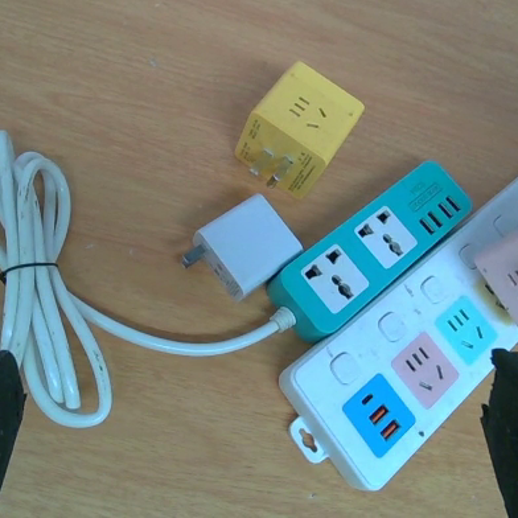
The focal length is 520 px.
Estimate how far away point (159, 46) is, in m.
0.41
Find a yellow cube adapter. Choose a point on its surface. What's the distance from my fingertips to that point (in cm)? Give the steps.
Where the fingertips would meet: at (250, 380), depth ≈ 9.5 cm
Yellow cube adapter: at (296, 128), depth ≈ 32.8 cm
Forward = object depth - fingertip depth = 32.8 - 9.5 = 23.3 cm
Right of the fingertips ≈ 3.1 cm
Down from the fingertips ≈ -7.7 cm
Distance = sqrt(forward^2 + right^2 + down^2) = sqrt(23.3^2 + 3.1^2 + (-7.7)^2) = 24.7 cm
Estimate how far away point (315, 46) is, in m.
0.44
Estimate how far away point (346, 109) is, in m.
0.34
